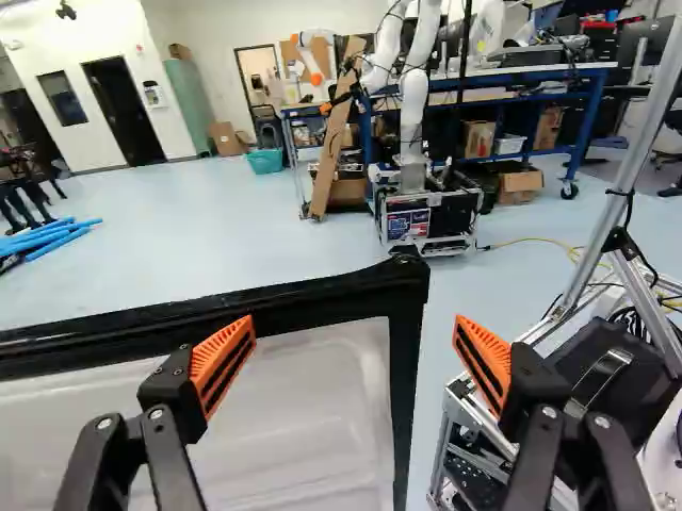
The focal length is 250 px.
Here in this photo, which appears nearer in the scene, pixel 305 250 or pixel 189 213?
pixel 305 250

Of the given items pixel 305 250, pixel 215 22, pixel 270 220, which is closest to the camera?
pixel 305 250

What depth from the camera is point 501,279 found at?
1.434 m

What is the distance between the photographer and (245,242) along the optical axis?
2.041 meters

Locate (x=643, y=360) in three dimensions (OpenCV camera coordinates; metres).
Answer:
(0.473, 0.154, 0.398)

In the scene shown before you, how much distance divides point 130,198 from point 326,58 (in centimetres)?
360.0

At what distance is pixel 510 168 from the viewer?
2190 millimetres

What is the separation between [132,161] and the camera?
17.668 ft

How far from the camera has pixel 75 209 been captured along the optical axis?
327.4 cm

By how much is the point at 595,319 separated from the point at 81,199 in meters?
5.663

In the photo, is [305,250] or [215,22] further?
[215,22]

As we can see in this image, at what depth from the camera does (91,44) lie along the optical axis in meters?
4.302

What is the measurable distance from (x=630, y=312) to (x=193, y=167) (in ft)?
19.453

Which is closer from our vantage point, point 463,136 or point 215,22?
point 463,136

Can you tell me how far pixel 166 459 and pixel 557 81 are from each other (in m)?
2.728

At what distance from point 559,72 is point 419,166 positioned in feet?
4.368

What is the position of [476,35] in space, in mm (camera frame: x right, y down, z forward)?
(982, -1818, 1969)

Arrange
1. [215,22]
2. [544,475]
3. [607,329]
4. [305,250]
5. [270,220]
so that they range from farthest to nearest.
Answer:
[215,22] > [270,220] > [305,250] > [607,329] > [544,475]

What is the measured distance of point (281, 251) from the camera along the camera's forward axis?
6.160ft

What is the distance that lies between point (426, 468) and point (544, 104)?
252.6 centimetres

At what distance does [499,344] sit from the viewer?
0.468 feet

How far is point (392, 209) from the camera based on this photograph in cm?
141.3

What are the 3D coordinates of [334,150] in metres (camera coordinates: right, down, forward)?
(-0.144, -0.920, 2.028)
